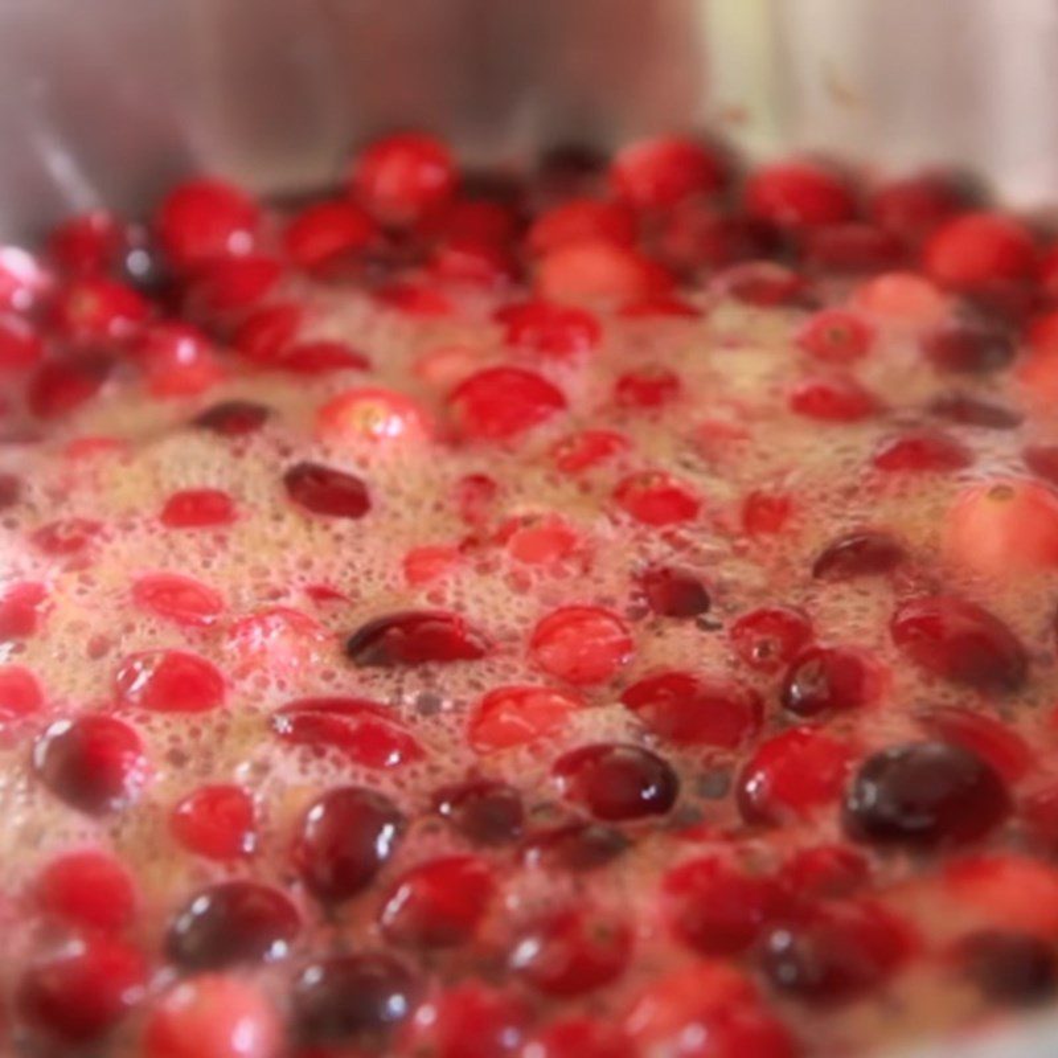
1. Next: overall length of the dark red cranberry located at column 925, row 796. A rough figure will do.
roughly 2 cm
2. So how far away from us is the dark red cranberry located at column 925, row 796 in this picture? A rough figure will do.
roughly 30 cm
